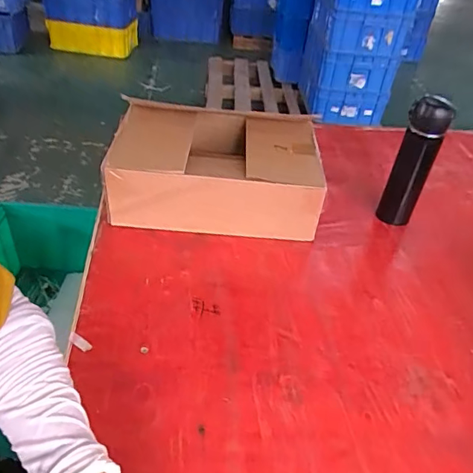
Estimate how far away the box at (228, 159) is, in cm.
80.6
